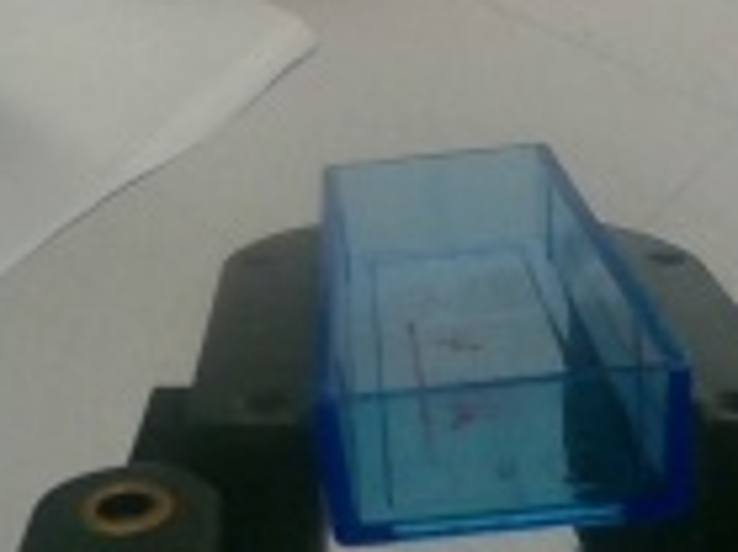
farther from camera: the spot at (230, 326) than the spot at (692, 177)? Answer yes or no. No
Give an estimate of the distance between the spot at (215, 533) and the spot at (448, 2). 23.5 cm
I need to know: is the spot at (215, 533) over 20 cm from the camera? Answer yes or no. No
How far is the spot at (76, 135) from me, looking through this camera? 27.9 cm
